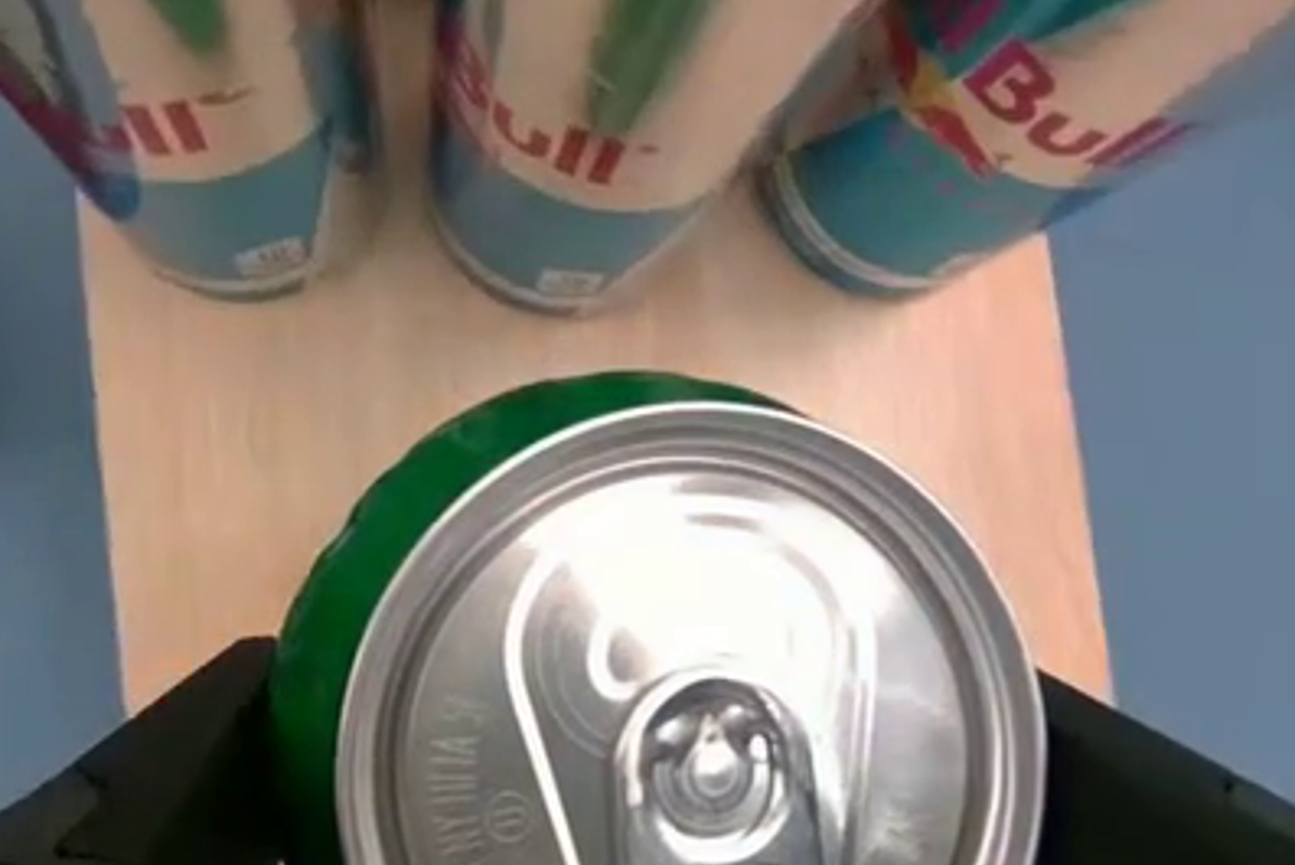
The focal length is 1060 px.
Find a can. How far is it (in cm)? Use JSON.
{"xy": [660, 736], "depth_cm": 7.3}
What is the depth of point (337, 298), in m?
0.205
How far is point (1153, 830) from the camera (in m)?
0.069
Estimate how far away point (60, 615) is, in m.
0.323
